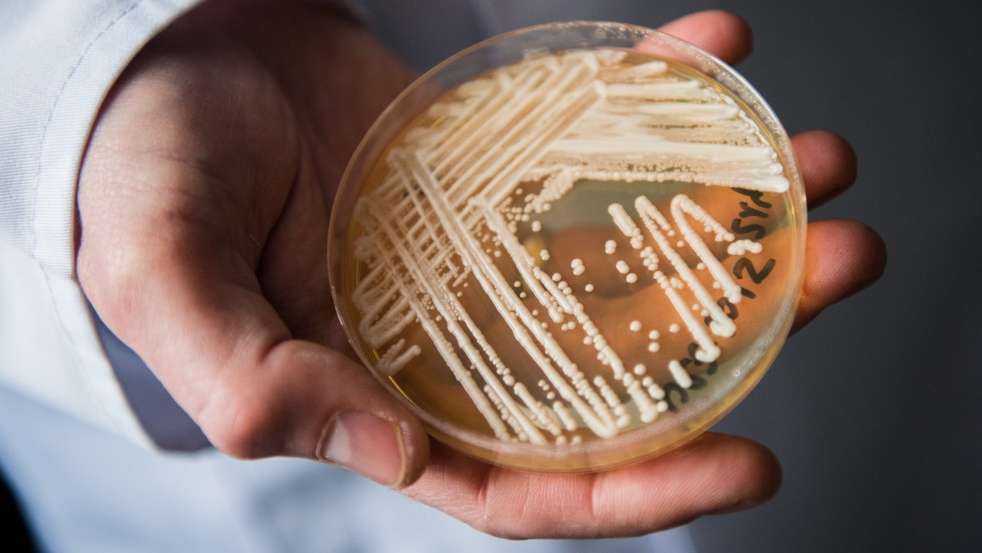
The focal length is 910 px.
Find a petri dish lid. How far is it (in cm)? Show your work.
Pixel: (571, 246)
Edge pixels: (340, 313), (799, 179)
Span in pixels = √((799 - 340)² + (313 - 179)²) = 478 px
Actual span ≈ 9.0 cm
Distance = focal length · actual span / span in pixels = 910 · 9.0 / 478 = 17.1 cm
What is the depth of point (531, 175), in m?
0.183
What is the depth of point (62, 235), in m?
0.166
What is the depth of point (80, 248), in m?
0.165
